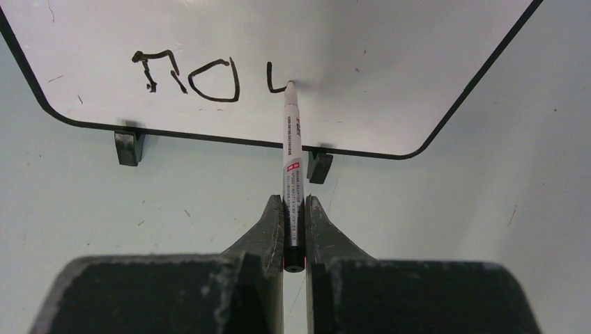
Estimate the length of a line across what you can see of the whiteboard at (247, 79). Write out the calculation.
Real size: about 29.5 cm
Edge pixels: (28, 79), (478, 79)
Apparent size = 478 - 28 = 450 px
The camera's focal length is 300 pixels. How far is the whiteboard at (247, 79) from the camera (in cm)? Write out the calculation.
Distance from the camera = focal length * real size / apparent size = 300 * 29.5 / 450 = 19.7 cm
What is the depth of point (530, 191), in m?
0.33
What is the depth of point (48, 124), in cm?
23.2
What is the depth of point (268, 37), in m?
0.18
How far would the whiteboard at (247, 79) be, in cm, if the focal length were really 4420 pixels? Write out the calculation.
Distance from the camera = focal length * real size / apparent size = 4420 * 29.5 / 450 = 289.8 cm
